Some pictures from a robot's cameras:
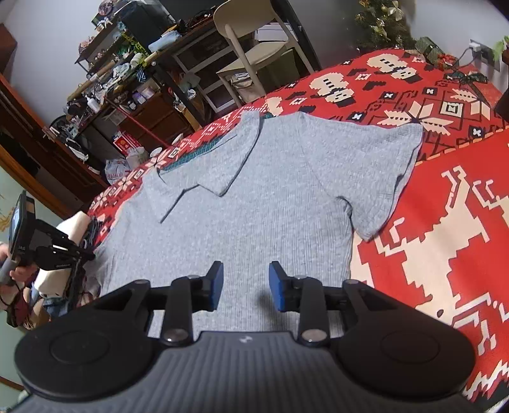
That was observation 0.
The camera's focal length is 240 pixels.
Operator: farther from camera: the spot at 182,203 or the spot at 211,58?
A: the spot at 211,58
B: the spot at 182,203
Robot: A
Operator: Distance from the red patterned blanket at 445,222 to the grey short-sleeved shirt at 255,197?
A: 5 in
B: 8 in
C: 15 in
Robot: B
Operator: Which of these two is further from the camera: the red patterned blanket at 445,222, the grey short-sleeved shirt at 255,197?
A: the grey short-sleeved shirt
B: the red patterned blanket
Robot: A
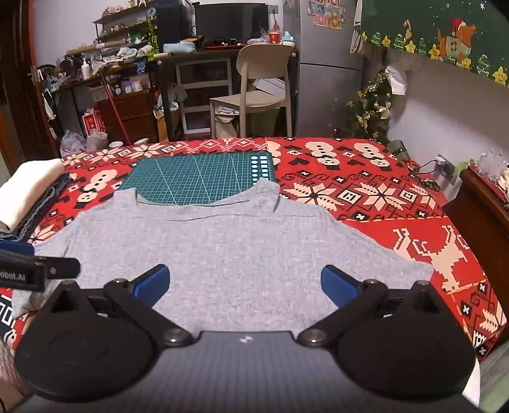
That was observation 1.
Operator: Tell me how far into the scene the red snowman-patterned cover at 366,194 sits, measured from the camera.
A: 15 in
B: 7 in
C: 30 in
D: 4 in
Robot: A
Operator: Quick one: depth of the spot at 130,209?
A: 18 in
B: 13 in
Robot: B
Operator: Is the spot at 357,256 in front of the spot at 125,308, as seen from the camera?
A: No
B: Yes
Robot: A
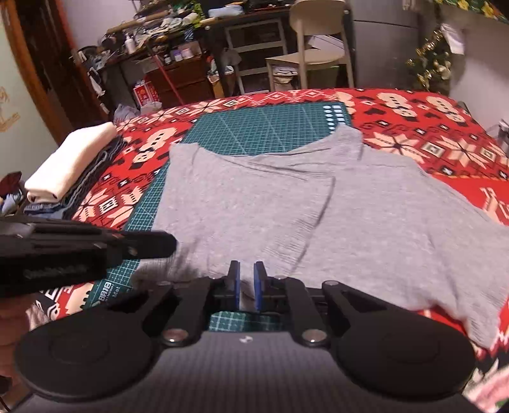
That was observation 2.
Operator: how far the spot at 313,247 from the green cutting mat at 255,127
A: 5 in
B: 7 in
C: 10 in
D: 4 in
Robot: C
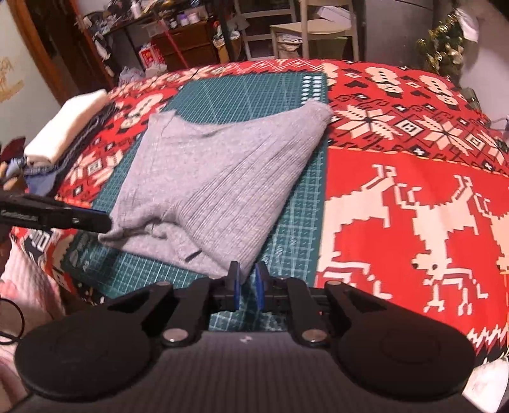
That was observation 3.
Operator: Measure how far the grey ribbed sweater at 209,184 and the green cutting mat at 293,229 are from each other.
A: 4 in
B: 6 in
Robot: A
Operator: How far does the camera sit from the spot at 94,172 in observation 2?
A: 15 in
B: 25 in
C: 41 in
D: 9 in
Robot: A
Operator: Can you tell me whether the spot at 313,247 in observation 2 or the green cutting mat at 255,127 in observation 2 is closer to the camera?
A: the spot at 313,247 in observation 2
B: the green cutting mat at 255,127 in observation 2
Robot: A
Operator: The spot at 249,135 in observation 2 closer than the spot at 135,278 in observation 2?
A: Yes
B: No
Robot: B
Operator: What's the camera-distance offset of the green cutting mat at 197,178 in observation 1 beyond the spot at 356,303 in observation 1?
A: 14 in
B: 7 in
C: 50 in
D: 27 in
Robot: A
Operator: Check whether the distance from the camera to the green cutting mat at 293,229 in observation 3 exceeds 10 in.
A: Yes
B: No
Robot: B
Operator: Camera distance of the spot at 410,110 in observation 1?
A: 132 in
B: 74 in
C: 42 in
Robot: C
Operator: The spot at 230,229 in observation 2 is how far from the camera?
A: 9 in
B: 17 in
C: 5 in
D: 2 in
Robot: A
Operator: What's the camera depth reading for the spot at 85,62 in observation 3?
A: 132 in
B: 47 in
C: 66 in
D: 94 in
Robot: C
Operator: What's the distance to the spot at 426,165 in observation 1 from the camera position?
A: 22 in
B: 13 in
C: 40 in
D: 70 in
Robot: C
